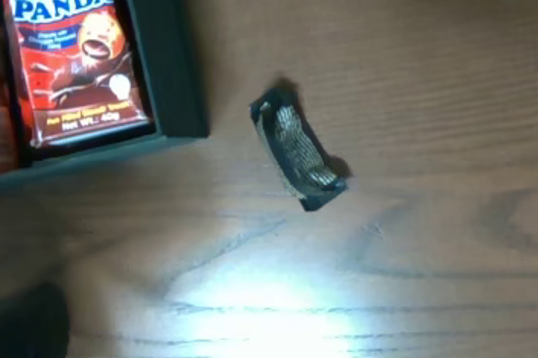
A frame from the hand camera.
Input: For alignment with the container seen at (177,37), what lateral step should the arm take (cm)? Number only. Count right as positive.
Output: -8.5
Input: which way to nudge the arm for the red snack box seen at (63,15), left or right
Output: left
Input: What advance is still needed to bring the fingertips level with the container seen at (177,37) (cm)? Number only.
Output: 24.7
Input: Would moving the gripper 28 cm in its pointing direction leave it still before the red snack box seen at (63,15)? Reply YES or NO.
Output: NO
